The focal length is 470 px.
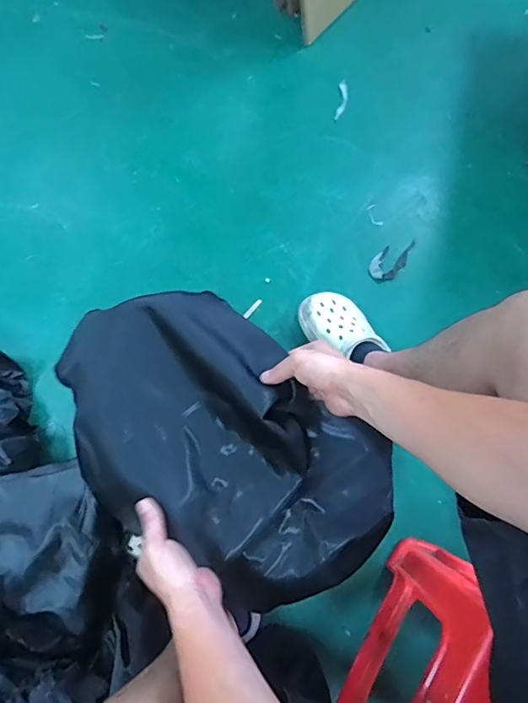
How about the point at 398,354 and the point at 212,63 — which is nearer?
the point at 398,354

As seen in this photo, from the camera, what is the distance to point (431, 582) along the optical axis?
669 millimetres

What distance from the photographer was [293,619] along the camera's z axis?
0.790 meters

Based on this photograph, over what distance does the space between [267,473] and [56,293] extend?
583 millimetres

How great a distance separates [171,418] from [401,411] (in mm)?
311

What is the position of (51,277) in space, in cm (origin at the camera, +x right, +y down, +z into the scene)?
(-41.9, -14.5, 93.2)

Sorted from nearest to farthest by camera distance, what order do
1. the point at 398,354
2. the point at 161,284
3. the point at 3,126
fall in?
the point at 398,354 → the point at 161,284 → the point at 3,126

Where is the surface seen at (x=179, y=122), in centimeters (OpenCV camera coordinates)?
(-18.4, -49.6, 102.6)

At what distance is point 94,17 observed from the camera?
1.073 meters

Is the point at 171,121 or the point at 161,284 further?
the point at 171,121

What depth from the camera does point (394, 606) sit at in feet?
2.292

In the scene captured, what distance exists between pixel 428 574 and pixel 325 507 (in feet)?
0.761

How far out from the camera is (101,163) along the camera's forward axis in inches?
39.04

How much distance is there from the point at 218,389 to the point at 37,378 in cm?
46.1

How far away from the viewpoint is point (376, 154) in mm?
1013

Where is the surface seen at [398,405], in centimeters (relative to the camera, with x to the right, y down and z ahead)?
(12.4, 5.0, 43.8)

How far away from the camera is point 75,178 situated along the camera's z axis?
983mm

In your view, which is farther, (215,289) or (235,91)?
(235,91)

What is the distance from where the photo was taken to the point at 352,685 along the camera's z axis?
685 mm

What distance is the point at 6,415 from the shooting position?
803 mm

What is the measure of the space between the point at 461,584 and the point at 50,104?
3.869 feet

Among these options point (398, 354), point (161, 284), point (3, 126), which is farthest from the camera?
point (3, 126)

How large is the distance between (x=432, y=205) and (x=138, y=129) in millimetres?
640
